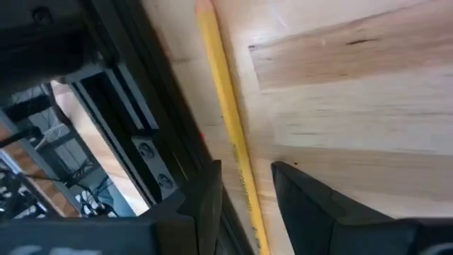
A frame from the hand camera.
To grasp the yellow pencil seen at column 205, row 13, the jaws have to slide left.
